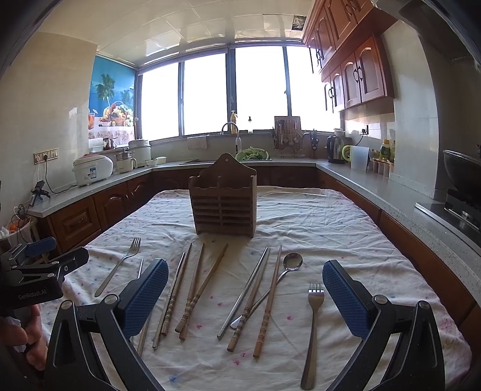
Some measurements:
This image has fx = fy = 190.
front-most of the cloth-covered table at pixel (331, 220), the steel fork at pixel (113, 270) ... steel fork
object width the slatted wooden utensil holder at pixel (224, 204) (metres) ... 0.150
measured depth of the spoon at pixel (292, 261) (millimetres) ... 316
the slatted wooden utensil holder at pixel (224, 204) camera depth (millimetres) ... 407
